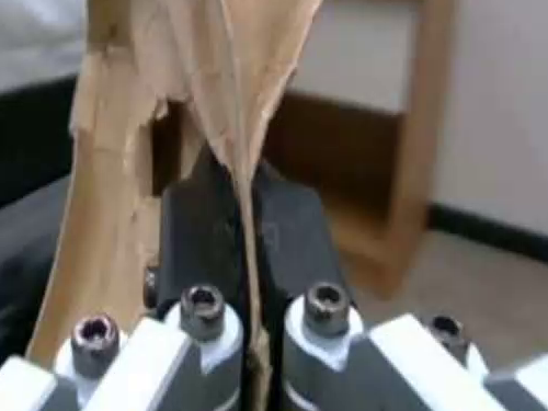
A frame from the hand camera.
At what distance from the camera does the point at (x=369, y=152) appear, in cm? 122.0 centimetres
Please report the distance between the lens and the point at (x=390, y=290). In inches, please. 41.0 inches
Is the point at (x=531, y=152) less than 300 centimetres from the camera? yes
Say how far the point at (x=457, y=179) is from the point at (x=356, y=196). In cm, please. 25.3 centimetres
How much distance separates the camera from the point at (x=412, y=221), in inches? 42.6 inches
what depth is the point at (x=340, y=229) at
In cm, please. 107.8 centimetres
